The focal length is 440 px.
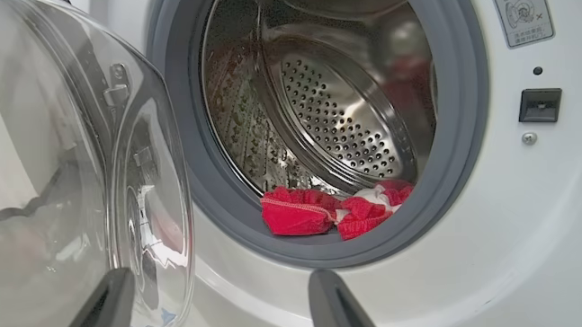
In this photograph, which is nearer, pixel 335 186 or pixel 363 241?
pixel 363 241

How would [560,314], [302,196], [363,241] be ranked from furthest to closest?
[302,196] > [363,241] > [560,314]

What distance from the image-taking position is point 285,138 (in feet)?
2.769

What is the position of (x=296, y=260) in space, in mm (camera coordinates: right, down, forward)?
(6, 104, 477)

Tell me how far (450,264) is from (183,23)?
0.345 m

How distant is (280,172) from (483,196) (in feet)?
1.515

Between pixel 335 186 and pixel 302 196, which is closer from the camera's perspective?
pixel 302 196

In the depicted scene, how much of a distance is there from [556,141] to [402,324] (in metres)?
0.206

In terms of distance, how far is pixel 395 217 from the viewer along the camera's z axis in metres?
0.403

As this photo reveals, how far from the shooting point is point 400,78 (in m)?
0.740

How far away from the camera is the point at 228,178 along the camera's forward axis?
560 mm

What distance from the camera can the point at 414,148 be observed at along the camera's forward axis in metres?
0.763

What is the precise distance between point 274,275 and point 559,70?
318 millimetres

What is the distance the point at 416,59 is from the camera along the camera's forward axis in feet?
2.348

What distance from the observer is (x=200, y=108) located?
555 mm

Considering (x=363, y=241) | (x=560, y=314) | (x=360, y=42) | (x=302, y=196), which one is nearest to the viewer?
(x=560, y=314)

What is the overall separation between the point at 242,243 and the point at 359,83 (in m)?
0.381

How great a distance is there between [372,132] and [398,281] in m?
0.406

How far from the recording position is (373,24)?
2.410 feet

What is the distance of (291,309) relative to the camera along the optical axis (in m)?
0.503

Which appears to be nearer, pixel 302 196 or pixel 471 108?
pixel 471 108

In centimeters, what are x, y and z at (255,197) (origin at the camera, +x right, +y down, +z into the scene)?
(-4.6, 4.3, 57.1)

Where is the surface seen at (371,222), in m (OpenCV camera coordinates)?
(0.076, 0.058, 0.444)
